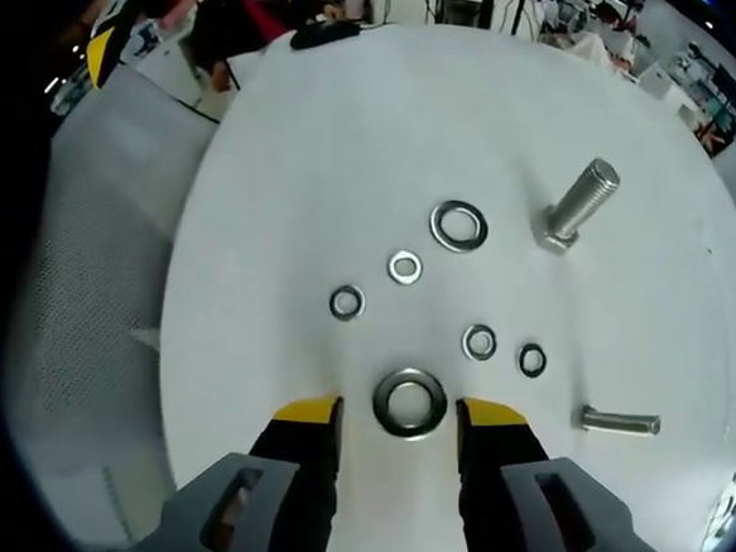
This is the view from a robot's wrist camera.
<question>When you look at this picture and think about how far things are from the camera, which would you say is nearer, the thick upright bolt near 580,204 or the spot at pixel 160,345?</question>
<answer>the thick upright bolt near 580,204</answer>
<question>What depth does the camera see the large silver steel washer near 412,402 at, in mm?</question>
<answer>117 mm</answer>
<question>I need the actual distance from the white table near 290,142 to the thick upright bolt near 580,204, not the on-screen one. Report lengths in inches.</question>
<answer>8.0 in</answer>
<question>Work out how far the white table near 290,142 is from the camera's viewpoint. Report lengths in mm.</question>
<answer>189 mm</answer>
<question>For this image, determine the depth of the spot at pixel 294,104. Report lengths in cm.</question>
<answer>21.3 cm</answer>
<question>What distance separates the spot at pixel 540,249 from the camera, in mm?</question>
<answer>138 mm</answer>
